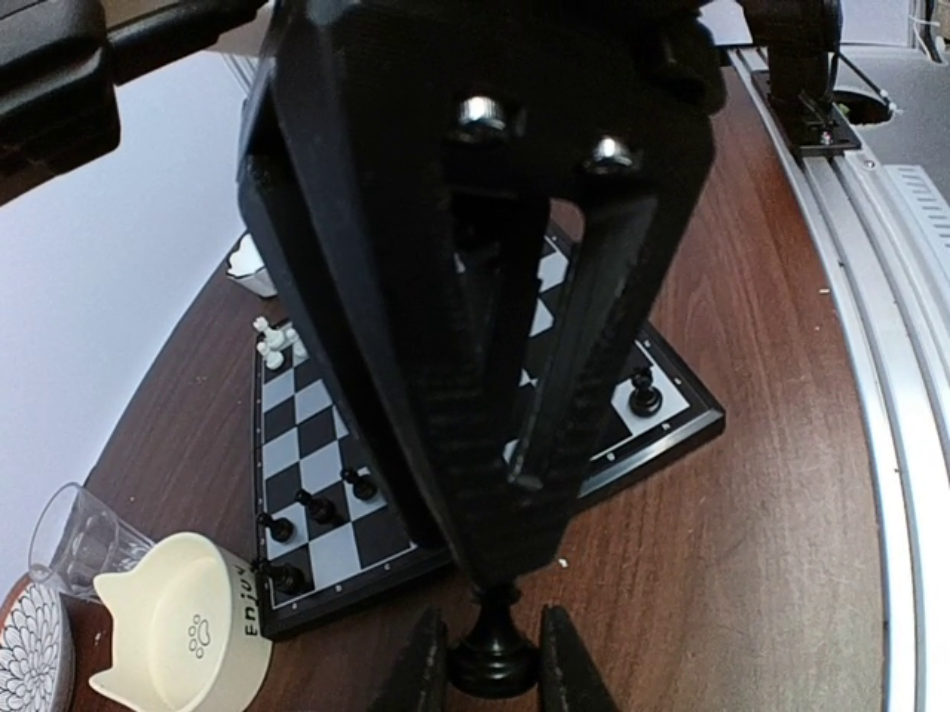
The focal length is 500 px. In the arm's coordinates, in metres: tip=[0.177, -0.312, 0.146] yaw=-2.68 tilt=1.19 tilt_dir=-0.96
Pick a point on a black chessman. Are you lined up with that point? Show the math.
Black chessman: at (493, 659)
Going straight down, the gripper lands at: (494, 629)
Offset right in the image ≈ 0.002 m
Offset up in the image ≈ -0.007 m
Image right, in the arm's axes = (cos(yaw), sin(yaw)) = (cos(-2.68), sin(-2.68)) = (-0.895, -0.445)
Image up, in the arm's axes = (-sin(yaw), cos(yaw)) = (0.445, -0.895)
Move = offset right × image right + offset up × image up = 0.002 × (-0.895, -0.445) + (-0.007) × (0.445, -0.895) = (-0.005, 0.005) m
New position = tip + move = (0.177, -0.312) + (-0.005, 0.005) = (0.172, -0.307) m
Distance to move = √((-0.005)² + 0.005²) = 0.007 m
Lined up (within 0.02 m)? 0.007 < 0.02, so yes
